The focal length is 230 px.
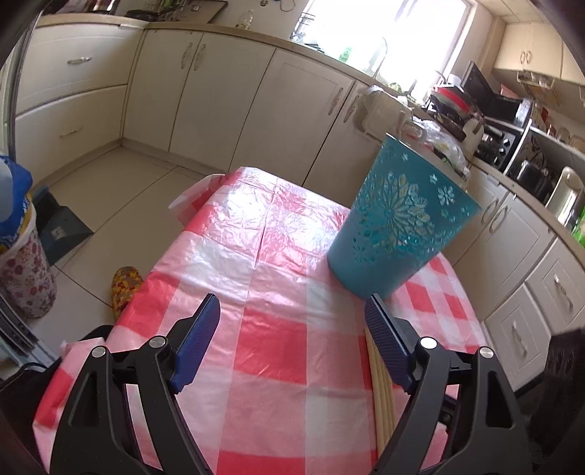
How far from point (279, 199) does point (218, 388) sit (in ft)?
0.861

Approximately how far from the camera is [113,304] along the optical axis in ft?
1.387

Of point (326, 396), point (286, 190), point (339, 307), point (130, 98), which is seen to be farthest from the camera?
point (130, 98)

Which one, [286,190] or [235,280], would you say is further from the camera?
[286,190]

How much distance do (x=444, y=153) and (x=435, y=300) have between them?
0.658 meters

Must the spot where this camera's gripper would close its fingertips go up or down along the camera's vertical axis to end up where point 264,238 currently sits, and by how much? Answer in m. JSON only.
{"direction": "up", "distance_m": 0.034}

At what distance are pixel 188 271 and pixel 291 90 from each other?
94.0 centimetres

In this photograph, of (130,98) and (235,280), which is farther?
(130,98)

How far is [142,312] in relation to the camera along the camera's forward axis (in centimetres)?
12.5

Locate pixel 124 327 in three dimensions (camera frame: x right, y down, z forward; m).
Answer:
(-0.110, 0.060, 0.110)

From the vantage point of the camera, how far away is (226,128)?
94.7 centimetres

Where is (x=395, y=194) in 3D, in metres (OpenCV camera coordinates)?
(0.090, -0.038, 0.178)

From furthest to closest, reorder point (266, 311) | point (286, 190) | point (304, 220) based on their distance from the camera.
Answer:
point (286, 190), point (304, 220), point (266, 311)

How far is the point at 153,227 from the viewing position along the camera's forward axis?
2.388 ft

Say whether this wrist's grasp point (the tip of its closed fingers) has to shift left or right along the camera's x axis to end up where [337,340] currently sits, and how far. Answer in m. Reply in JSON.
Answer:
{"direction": "right", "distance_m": 0.042}

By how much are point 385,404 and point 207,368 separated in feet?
0.489

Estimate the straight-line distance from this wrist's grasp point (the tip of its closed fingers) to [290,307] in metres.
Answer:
0.067

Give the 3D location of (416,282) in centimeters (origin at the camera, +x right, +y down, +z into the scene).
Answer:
(20.2, 7.3, 31.6)

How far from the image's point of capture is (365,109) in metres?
0.789

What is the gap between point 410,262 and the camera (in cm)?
19.9

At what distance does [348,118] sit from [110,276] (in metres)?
1.090

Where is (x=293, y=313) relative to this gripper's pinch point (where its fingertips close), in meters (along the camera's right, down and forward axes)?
(0.003, 0.031, 0.057)

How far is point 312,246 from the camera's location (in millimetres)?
275

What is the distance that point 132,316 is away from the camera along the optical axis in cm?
11.9

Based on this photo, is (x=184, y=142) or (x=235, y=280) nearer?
(x=235, y=280)

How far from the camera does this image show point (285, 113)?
891mm

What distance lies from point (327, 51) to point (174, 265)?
63.03 inches
